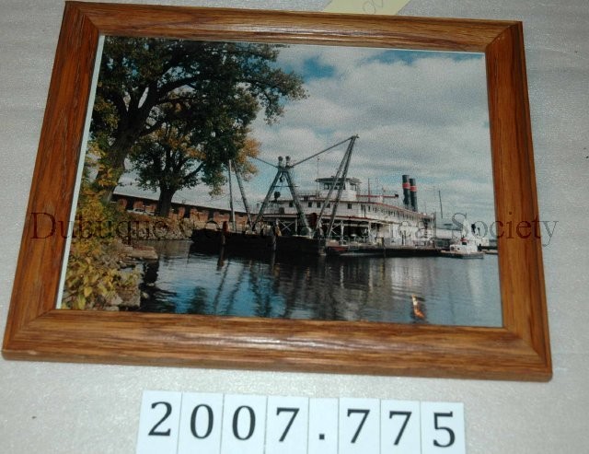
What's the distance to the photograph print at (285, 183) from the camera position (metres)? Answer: Approximately 0.333 m
